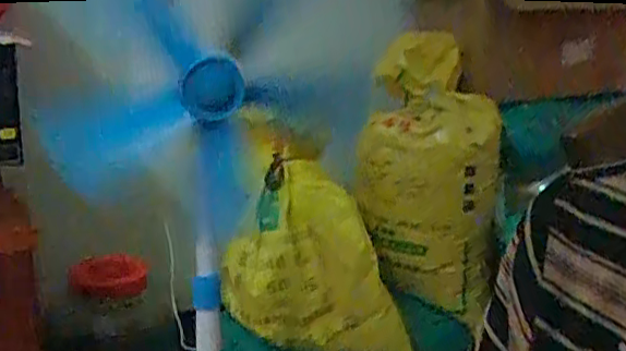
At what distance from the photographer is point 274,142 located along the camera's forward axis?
1351 millimetres

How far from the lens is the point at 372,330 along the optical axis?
1.493 meters

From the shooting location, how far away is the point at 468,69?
62.01 inches

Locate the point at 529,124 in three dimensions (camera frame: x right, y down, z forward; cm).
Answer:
(52.2, -12.2, 159.7)

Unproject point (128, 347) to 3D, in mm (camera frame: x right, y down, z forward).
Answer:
(-391, 363, 1402)

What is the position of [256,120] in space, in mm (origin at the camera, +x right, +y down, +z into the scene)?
(-101, -99, 1193)

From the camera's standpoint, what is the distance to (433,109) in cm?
149.4

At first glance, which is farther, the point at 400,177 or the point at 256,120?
the point at 400,177

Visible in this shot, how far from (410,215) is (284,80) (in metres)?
0.489

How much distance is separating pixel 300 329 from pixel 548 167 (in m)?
0.702

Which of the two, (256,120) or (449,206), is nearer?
(256,120)

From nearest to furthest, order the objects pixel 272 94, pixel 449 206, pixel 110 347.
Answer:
1. pixel 272 94
2. pixel 110 347
3. pixel 449 206

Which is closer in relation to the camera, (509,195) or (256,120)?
(256,120)

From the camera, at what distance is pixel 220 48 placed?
924 mm

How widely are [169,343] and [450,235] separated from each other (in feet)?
2.279

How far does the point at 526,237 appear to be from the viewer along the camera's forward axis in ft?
0.876

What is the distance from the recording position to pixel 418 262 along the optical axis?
158.3 cm

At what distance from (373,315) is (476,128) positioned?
487 mm

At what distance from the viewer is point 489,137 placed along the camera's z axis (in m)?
1.534

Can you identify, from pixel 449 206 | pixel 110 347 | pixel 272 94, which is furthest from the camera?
pixel 449 206

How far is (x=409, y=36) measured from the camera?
159.8 centimetres

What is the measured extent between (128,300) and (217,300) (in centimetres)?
26.8

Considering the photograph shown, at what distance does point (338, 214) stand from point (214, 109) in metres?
0.516
